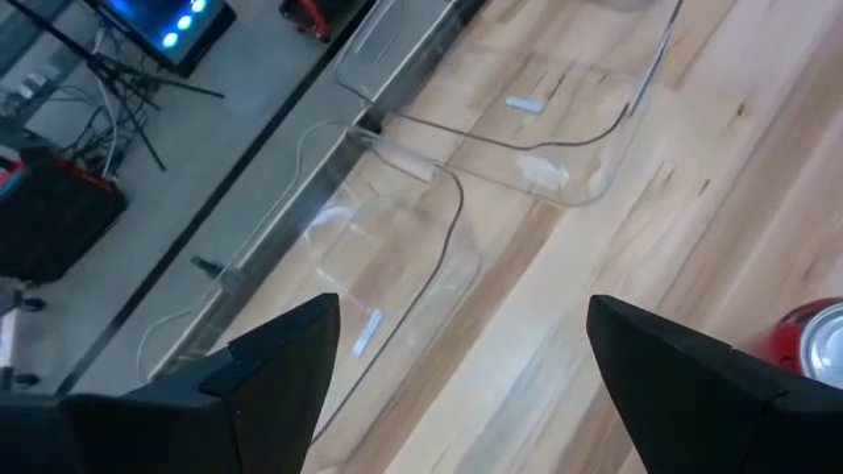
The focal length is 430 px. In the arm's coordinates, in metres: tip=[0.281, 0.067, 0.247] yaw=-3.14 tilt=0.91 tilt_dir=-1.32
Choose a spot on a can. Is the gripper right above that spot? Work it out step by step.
Can: at (800, 346)
Where the gripper would land: (544, 426)
Error right in the image ≈ 0.121 m
Error up in the image ≈ 0.014 m
Image right, in the arm's axes = (cos(yaw), sin(yaw)) = (cos(-3.14), sin(-3.14)) = (-1.000, -0.002)
Image up, in the arm's axes = (-sin(yaw), cos(yaw)) = (0.002, -1.000)
Move = error right × image right + error up × image up = 0.121 × (-1.000, -0.002) + 0.014 × (0.002, -1.000) = (-0.121, -0.014) m
Goal = tip + move = (0.281, 0.067) + (-0.121, -0.014) = (0.160, 0.053) m
Distance to move = √((-0.121)² + (-0.014)²) = 0.122 m
Lined up (within 0.02 m)? 0.122 ≥ 0.02, so no
